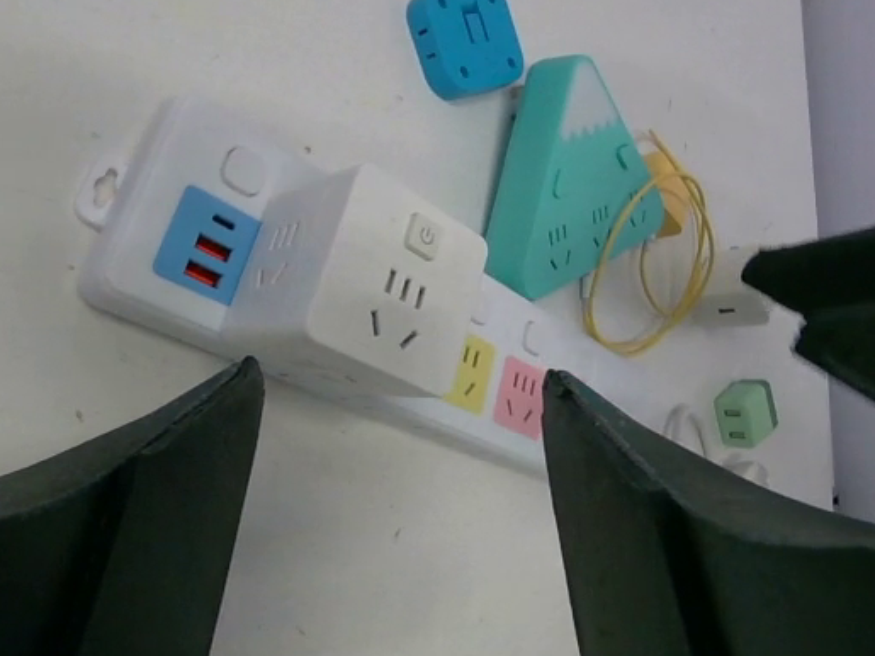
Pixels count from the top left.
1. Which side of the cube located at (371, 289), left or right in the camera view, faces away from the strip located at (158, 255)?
right
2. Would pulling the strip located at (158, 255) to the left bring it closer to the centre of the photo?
no
